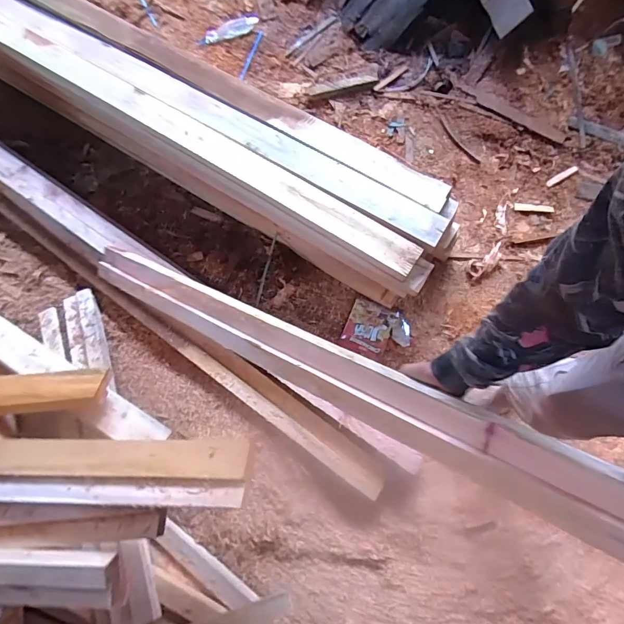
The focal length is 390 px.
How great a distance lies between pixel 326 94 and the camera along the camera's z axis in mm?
1391

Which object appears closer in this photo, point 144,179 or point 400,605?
point 400,605

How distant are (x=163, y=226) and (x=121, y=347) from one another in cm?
42.6

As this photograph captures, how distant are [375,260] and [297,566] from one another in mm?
816

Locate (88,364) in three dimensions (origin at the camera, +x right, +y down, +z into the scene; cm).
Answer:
(-63.8, 13.8, 121.4)

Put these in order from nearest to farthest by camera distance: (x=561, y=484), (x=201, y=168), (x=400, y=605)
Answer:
(x=561, y=484)
(x=400, y=605)
(x=201, y=168)

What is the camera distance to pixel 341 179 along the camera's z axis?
39.77 inches

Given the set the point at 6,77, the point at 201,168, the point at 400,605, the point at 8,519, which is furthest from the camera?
the point at 6,77

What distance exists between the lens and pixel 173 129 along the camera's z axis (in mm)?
1123

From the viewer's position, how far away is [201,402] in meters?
1.168

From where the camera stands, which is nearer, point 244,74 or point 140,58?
point 140,58

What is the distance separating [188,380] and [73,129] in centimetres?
117.8

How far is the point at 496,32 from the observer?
1249mm

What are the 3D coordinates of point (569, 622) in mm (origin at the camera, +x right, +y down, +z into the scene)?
(639, 751, 1002)

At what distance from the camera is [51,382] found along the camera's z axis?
1094 mm

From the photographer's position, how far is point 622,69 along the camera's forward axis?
1191 millimetres

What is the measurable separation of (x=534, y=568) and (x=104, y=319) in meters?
1.409

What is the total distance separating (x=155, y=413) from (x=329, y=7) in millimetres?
1669

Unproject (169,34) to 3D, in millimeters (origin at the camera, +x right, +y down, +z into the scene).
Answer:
(-610, -1215, 1632)

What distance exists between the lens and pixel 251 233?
1320 mm

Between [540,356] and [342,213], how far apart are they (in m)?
0.658

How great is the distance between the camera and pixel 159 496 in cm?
85.3
